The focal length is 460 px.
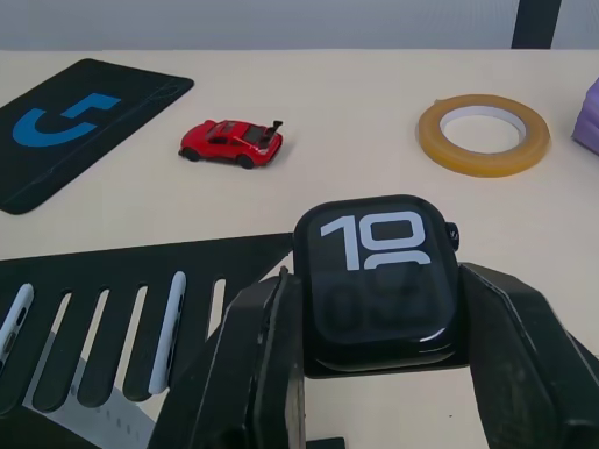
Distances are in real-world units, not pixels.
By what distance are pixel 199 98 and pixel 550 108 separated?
377mm

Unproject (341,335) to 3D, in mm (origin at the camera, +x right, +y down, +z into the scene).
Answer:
(8, 22, 90)

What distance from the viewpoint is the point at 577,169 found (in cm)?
36.8

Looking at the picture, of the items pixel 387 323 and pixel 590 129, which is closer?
pixel 387 323

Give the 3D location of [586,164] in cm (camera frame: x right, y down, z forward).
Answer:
(24.2, -5.0, 37.0)

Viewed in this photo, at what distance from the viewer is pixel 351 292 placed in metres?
0.095

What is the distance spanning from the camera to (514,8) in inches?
23.67

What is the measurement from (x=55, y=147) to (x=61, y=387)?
0.444 metres

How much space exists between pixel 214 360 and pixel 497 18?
0.688m

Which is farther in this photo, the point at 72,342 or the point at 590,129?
the point at 590,129

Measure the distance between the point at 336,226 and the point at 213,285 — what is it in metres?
0.041

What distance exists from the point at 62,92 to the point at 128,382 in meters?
0.580

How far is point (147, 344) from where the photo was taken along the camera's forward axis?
0.385 ft

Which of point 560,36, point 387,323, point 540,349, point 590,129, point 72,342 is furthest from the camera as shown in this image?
point 560,36

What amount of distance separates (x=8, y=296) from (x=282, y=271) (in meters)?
0.090

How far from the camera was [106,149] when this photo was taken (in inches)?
19.26

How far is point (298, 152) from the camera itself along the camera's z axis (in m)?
0.440

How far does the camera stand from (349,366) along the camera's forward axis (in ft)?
0.296

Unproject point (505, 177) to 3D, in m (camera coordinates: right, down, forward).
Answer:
(0.173, -0.040, 0.375)

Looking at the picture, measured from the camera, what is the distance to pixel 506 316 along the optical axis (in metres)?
0.070

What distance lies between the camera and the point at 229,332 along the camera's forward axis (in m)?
0.070

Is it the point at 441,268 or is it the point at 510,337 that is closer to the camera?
the point at 510,337

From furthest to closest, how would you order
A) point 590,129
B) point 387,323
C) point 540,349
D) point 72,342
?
point 590,129 → point 72,342 → point 387,323 → point 540,349
